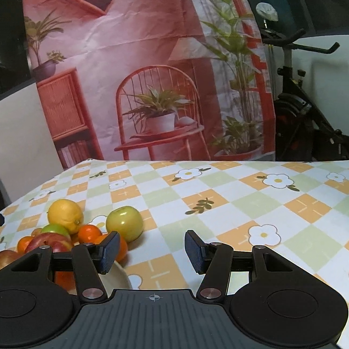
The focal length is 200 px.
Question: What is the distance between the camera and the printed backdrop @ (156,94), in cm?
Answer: Around 90.7 cm.

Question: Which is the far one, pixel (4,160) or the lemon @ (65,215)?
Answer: Pixel (4,160) is further.

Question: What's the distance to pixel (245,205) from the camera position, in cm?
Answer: The camera is 27.4 cm from pixel (245,205).

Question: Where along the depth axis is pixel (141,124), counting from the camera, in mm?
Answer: Maybe 937 mm.

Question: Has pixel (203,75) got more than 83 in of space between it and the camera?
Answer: no

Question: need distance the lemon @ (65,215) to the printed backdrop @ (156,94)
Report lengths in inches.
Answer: I get 31.2 in.

